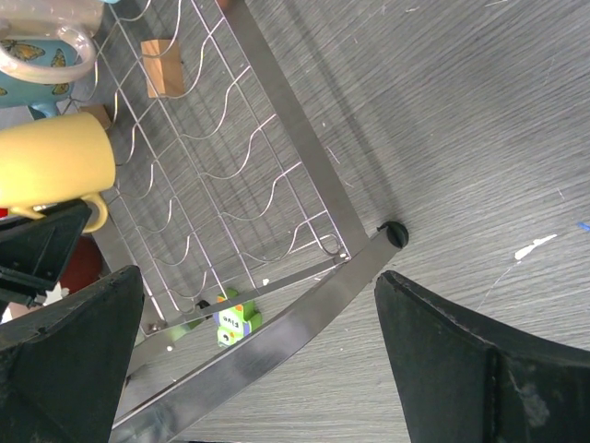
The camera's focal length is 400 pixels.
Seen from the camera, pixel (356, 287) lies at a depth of 24.1 centimetres.
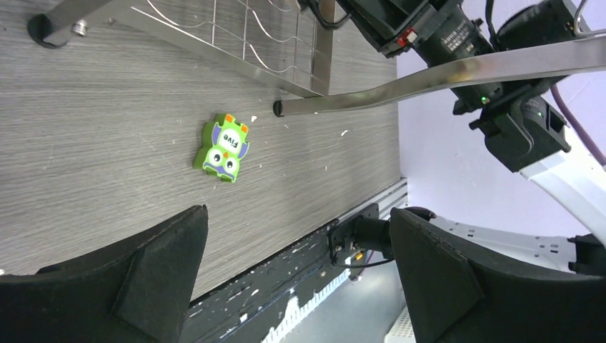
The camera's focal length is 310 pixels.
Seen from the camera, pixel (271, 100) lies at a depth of 42.6 centimetres.
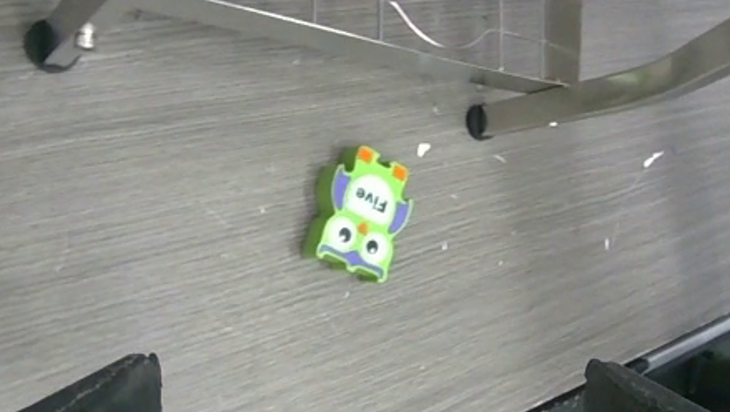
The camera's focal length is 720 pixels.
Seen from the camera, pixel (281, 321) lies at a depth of 39.5 centimetres.
